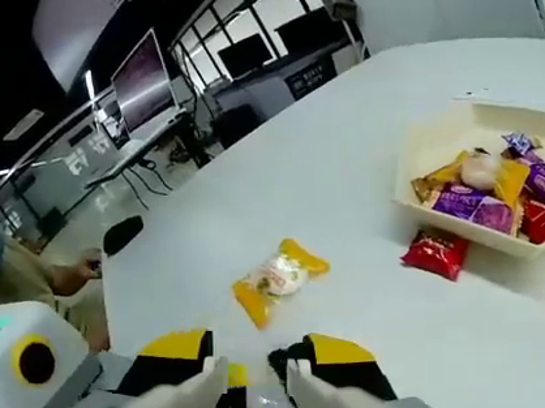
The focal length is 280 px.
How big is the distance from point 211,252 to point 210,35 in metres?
5.344

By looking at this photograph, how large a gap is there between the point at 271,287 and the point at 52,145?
6.465 meters

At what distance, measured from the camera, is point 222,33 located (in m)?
4.229

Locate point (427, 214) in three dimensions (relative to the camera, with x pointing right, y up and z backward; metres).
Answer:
(0.108, -0.007, -0.171)

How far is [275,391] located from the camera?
0.480 ft

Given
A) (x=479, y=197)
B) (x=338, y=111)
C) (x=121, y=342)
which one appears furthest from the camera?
(x=338, y=111)

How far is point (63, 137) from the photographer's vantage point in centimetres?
454.0

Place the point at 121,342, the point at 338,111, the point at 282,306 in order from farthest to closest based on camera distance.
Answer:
the point at 338,111 > the point at 121,342 > the point at 282,306

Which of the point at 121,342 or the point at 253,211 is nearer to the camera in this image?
the point at 121,342

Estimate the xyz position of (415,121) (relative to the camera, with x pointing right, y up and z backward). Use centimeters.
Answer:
(20.8, 11.9, -34.9)

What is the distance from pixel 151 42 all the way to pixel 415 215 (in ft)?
2.289

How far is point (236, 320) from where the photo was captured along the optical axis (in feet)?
0.699

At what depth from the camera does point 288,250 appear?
0.231 metres

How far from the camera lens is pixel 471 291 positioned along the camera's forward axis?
0.137 metres

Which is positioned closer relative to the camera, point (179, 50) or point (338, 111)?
point (338, 111)

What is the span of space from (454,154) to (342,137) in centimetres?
19.5

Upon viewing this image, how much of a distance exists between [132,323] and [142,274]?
0.094 m

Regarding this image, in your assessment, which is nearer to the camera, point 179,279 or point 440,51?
point 179,279

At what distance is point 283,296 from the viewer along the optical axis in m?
0.206

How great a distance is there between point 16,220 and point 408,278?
693.6 centimetres

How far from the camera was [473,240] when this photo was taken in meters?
0.150

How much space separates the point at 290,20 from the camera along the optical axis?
10.820 feet

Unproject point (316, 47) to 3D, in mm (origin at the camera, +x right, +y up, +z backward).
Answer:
(450, 1531, -2370)
